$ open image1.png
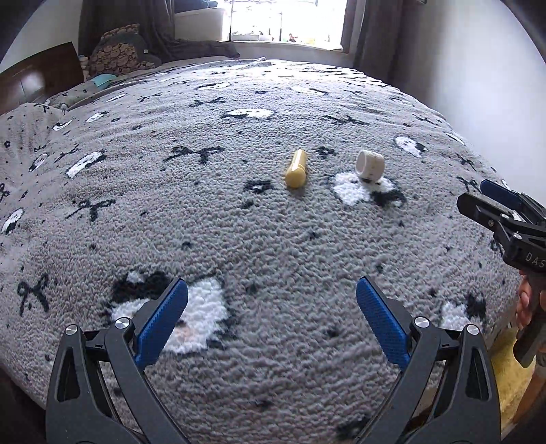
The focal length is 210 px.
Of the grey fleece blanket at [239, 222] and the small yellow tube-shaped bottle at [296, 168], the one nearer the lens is the grey fleece blanket.
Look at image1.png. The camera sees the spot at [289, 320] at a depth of 12.5 cm.
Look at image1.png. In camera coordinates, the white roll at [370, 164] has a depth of 21.1 cm.
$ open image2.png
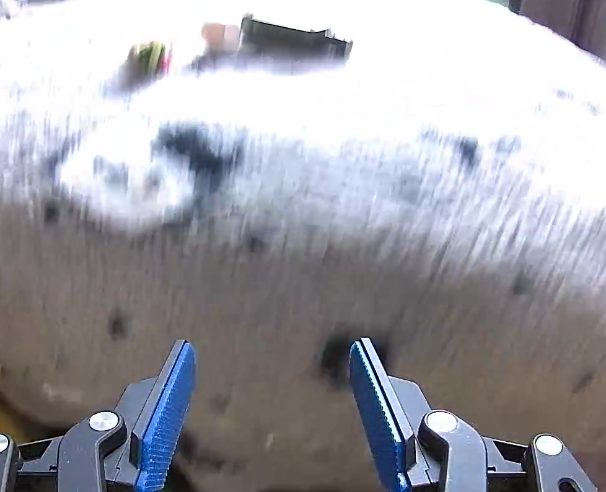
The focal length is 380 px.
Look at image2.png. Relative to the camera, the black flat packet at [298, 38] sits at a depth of 30.6 cm.
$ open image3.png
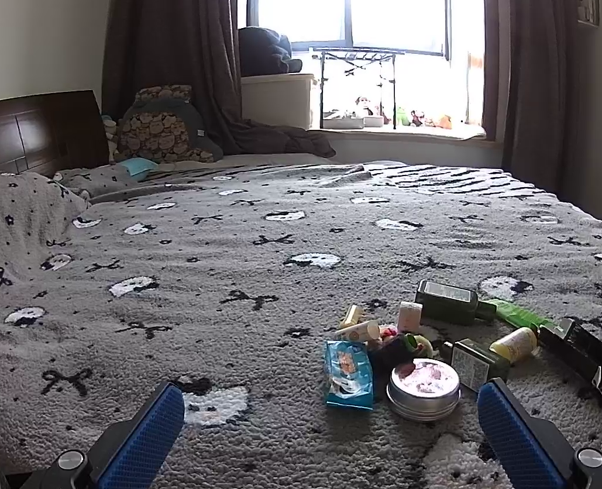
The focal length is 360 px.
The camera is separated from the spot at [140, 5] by 152.8 cm.
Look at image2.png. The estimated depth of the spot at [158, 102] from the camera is 22.1 cm.
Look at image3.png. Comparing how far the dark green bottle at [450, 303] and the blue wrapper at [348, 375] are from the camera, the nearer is the blue wrapper.
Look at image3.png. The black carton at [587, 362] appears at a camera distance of 26.1 cm.
